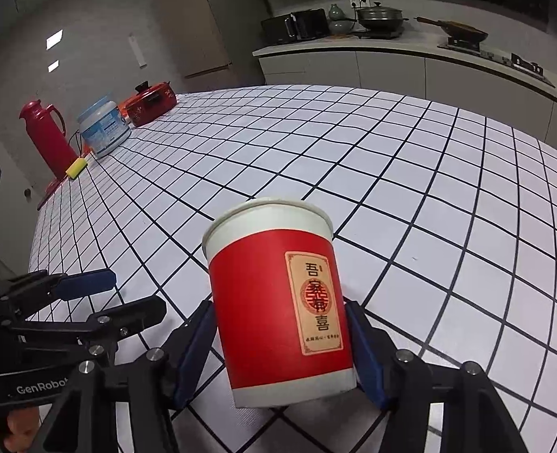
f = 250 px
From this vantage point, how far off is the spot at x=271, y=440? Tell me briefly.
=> Looks like 0.091 m.
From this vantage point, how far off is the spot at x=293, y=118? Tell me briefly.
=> Looks like 0.325 m.
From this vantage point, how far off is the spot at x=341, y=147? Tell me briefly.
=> Looks like 0.246 m.
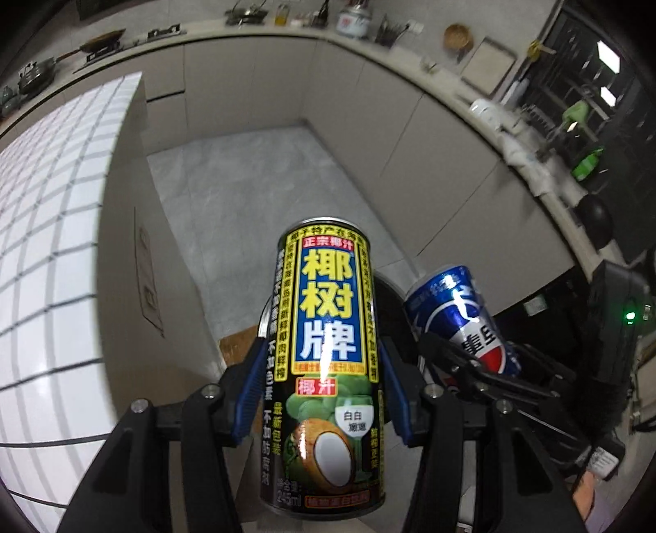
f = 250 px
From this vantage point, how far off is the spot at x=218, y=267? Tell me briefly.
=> Looks like 1.045 m.
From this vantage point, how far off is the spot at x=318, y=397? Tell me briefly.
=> Looks like 0.082 m.
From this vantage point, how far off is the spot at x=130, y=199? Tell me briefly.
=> Looks like 0.285 m.
